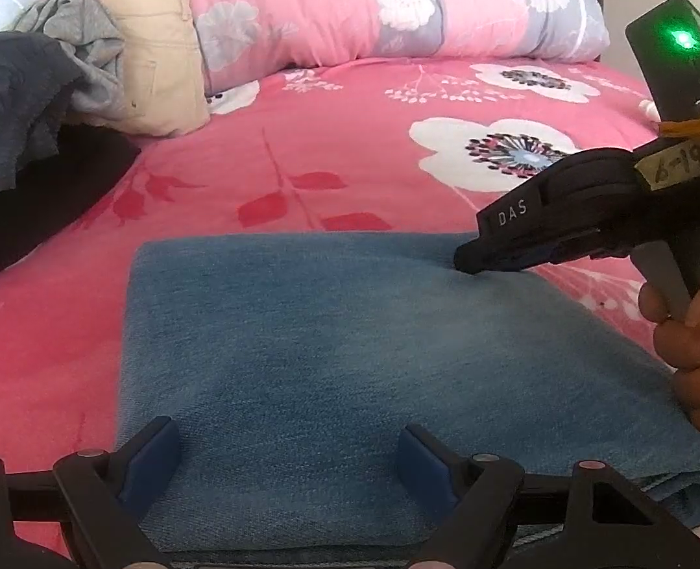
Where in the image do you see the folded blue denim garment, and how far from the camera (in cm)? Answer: column 352, row 361, 18 centimeters
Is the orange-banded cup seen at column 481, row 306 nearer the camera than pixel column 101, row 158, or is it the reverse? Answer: This image doesn't seem to have an orange-banded cup in it.
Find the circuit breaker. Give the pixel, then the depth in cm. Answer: The camera can't see the circuit breaker from here.
